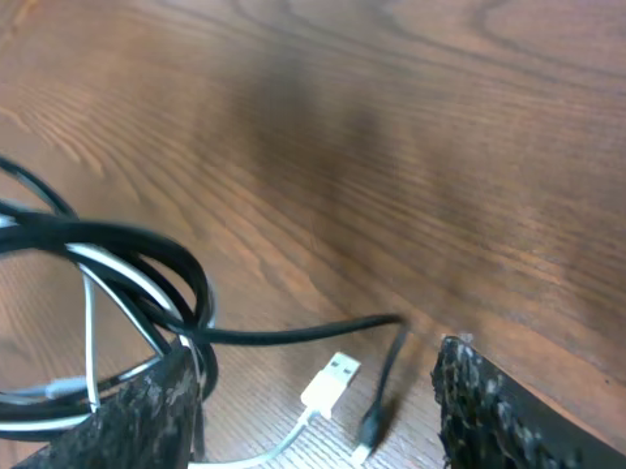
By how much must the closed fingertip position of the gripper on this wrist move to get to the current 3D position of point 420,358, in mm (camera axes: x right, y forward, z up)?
(63, 146, -36)

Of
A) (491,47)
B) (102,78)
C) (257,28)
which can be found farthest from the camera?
(102,78)

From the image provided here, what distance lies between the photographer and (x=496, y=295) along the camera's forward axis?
0.236 meters

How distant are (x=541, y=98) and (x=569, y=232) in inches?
3.58

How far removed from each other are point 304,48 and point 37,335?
14.66 inches

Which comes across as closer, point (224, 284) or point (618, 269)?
point (618, 269)

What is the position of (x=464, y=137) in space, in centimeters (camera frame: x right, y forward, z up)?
(10.0, 27.9, 6.4)

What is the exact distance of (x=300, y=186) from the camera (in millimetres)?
325

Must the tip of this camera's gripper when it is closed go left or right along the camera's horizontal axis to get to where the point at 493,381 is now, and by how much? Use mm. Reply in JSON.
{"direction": "right", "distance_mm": 37}

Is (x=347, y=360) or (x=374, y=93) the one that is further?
(x=374, y=93)

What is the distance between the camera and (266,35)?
411 millimetres

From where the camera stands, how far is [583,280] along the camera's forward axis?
0.721 ft

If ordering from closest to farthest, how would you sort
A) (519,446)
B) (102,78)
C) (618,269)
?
(519,446)
(618,269)
(102,78)

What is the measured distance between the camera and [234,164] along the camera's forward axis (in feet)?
1.198

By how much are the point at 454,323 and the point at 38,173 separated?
0.518 meters

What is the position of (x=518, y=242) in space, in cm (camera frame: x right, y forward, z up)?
(11.6, 24.1, -0.5)

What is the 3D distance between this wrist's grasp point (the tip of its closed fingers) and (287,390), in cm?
18.7

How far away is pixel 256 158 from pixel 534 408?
0.312 m

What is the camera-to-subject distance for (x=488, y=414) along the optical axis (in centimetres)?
8.2

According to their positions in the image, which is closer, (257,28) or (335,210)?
(335,210)

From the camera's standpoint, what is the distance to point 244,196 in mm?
348

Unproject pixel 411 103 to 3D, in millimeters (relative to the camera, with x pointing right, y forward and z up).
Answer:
(71, 307, 95)

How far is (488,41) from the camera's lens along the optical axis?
0.976 feet

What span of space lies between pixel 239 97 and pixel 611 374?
347 millimetres

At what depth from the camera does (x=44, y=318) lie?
1.335 ft

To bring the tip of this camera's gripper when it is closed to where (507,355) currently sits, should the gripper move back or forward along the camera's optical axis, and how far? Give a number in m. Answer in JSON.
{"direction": "forward", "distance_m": 0.128}

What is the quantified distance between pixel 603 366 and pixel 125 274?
0.710 feet
